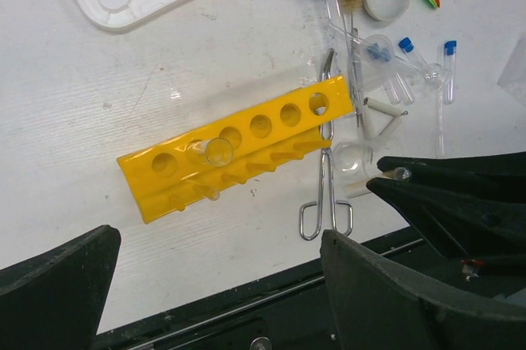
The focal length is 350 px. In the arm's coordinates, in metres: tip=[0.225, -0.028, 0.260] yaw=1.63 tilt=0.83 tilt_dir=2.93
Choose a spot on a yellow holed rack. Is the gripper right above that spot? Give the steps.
Yellow holed rack: pixel (272, 135)
Spot straight below the gripper: (166, 191)
Gap right in the image ≈ 0.093 m
Gap up in the image ≈ 0.058 m
Image right, in the arm's axes = (cos(yaw), sin(yaw)) = (cos(1.63), sin(1.63)) = (-0.059, 0.998)
Image up, in the arm's axes = (-sin(yaw), cos(yaw)) = (-0.998, -0.059)
Move = gap right · image right + gap up · image up = 0.093 · (-0.059, 0.998) + 0.058 · (-0.998, -0.059) = (-0.063, 0.089) m
Goal = tip + move = (0.225, -0.028) + (-0.063, 0.089) = (0.162, 0.061) m
Length of the move = √((-0.063)² + 0.089²) = 0.109 m
Lined up (within 0.02 m)? 0.109 ≥ 0.02, so no
